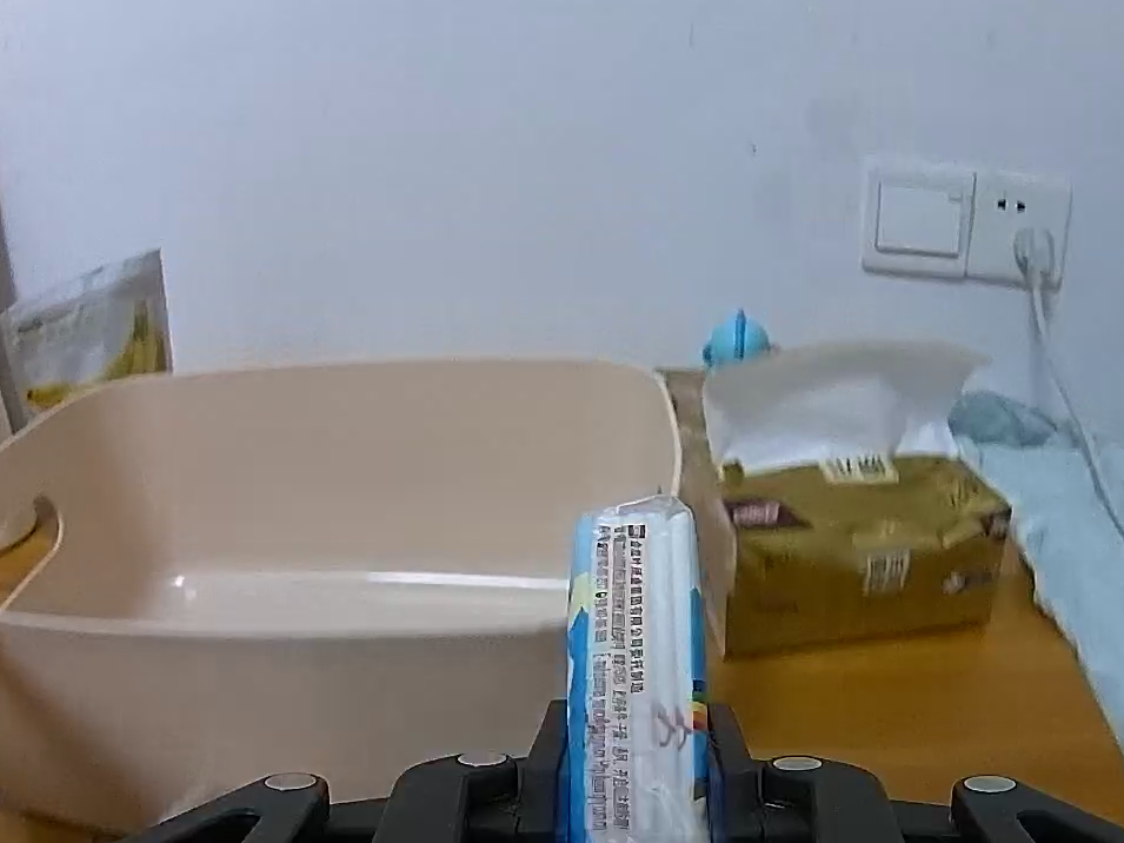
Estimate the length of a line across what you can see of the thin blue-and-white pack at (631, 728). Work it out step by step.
Actual span ≈ 1.7 cm
Edge pixels: (567, 731), (703, 725)
Span in the image = √((703 − 567)² + (731 − 725)²) = 136 px
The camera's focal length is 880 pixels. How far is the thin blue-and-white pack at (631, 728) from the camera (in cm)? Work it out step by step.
Depth = focal length × actual span / span in the image = 880 × 1.7 / 136 = 11.0 cm
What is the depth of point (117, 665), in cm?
21.6
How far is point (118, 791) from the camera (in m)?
0.257
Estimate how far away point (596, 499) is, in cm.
40.8
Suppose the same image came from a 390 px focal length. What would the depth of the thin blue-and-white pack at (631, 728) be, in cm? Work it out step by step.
Depth = focal length × actual span / span in the image = 390 × 1.7 / 136 = 4.9 cm
